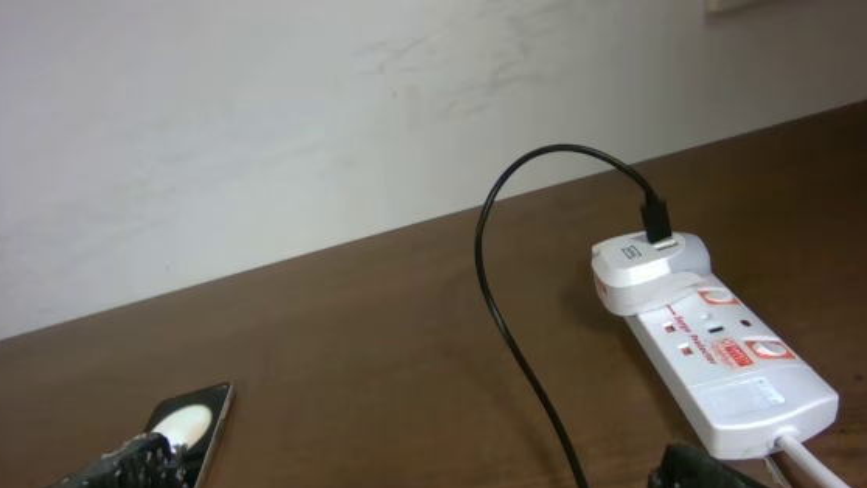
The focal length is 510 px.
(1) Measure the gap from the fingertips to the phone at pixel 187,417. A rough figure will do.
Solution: Distance is 369 mm.
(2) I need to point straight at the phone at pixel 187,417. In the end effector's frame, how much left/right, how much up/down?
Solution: Move the gripper 189 mm to the left and 198 mm down.
